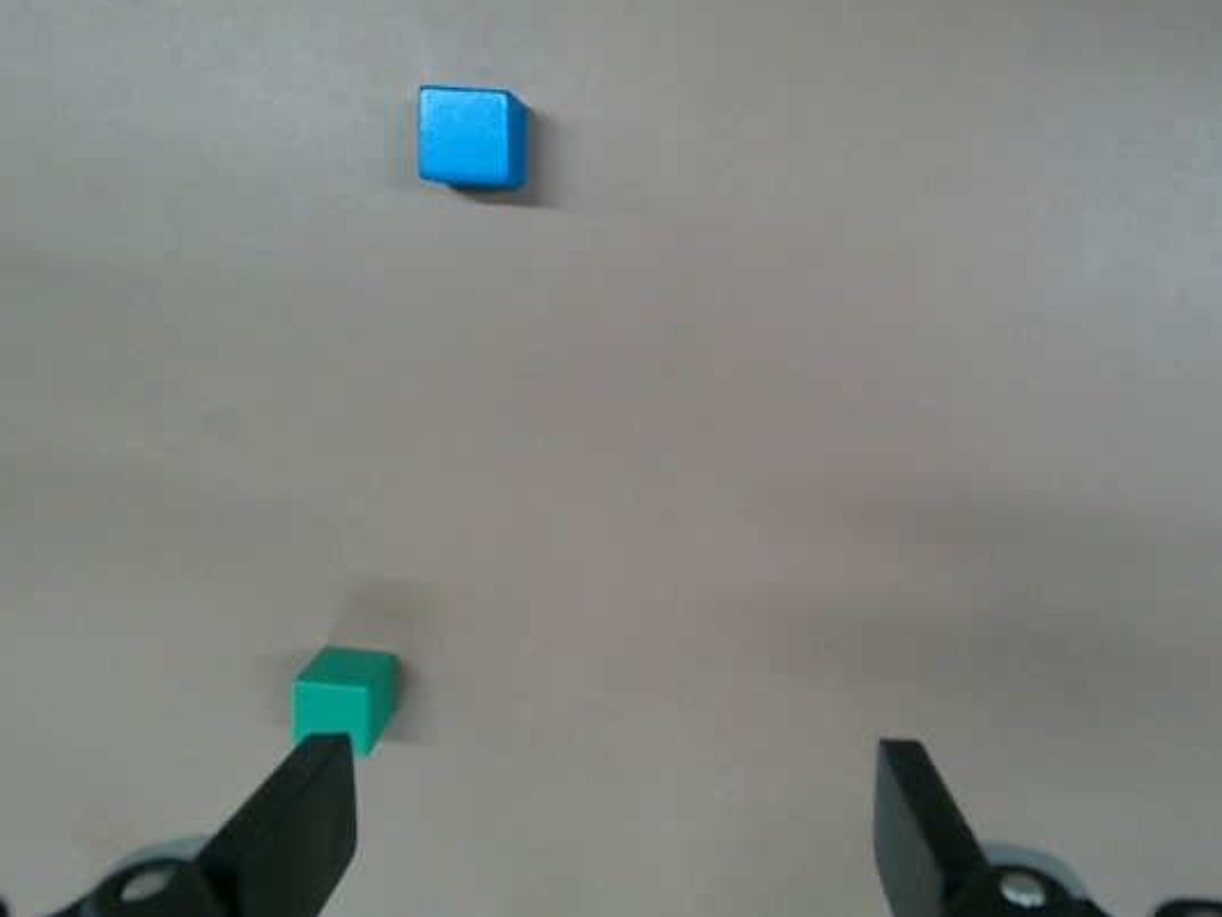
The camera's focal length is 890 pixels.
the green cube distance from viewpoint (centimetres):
55.5
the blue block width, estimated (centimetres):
6.1
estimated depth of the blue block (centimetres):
48.1
